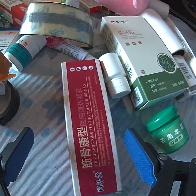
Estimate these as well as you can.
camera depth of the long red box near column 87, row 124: 4.8 in
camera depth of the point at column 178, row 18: 10.7 in
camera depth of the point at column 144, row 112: 6.3 in
